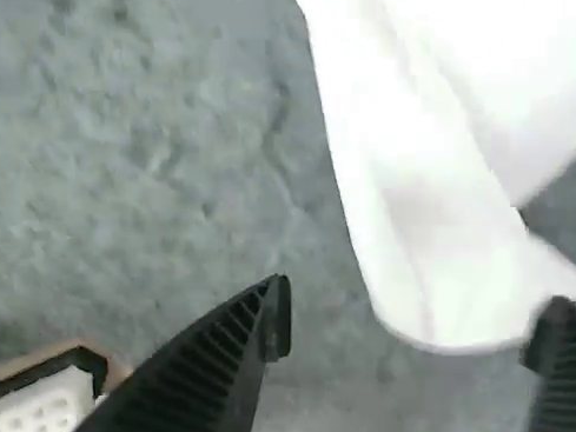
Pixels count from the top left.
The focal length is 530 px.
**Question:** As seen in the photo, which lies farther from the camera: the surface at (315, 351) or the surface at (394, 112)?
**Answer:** surface at (315, 351)

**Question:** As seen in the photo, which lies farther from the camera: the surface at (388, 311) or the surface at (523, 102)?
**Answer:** surface at (388, 311)

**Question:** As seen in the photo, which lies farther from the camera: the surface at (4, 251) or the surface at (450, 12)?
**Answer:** surface at (4, 251)

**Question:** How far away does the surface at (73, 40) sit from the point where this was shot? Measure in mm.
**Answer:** 188

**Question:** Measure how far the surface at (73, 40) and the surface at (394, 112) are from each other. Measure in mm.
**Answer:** 114

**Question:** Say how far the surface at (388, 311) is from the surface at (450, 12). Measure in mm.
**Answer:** 119

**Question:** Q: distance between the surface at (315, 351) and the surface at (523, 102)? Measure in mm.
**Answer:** 132

